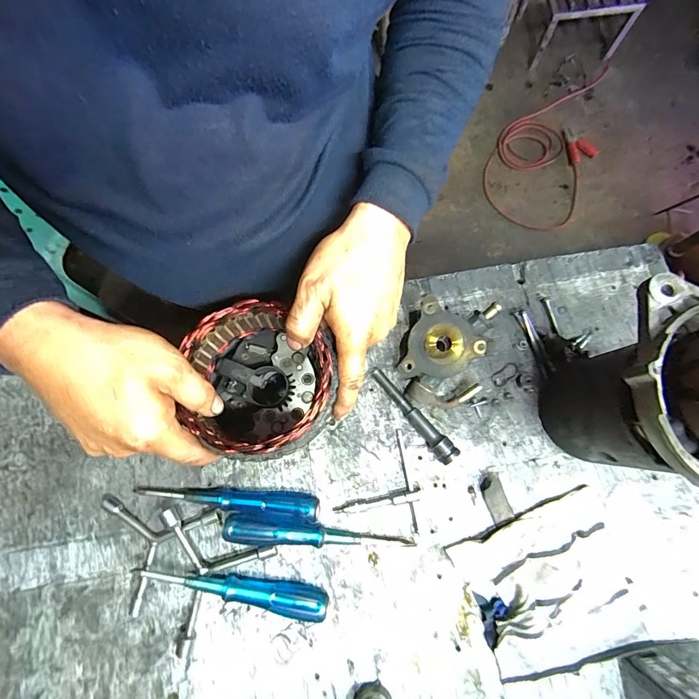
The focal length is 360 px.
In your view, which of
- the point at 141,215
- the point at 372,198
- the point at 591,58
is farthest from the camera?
the point at 591,58

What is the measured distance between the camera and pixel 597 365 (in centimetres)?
34.4

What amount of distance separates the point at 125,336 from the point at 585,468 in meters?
0.463

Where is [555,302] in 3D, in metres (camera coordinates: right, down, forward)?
(0.251, -0.057, 0.440)

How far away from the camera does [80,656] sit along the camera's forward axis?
0.371 m

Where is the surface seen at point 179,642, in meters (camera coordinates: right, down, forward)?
(-0.168, 0.291, 0.360)

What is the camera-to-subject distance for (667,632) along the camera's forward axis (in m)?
0.365

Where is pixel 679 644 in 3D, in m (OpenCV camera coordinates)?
(0.329, 0.294, 0.362)

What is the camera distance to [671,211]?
138.2 centimetres

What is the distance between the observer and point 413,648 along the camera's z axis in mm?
368

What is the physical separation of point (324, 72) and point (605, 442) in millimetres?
362

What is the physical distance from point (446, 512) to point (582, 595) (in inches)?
5.80

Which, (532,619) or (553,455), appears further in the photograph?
(553,455)

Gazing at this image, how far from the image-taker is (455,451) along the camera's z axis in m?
0.391

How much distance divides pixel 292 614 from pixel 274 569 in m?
0.047

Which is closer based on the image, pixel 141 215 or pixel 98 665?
pixel 141 215

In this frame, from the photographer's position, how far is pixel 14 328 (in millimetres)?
219

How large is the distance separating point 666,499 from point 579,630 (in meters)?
0.167

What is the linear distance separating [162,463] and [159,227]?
277mm

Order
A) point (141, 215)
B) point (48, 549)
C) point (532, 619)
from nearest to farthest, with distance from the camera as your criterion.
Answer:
point (141, 215)
point (532, 619)
point (48, 549)

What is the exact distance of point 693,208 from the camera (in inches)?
53.42

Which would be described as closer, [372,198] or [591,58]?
[372,198]

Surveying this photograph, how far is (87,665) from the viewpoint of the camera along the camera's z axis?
36.9cm
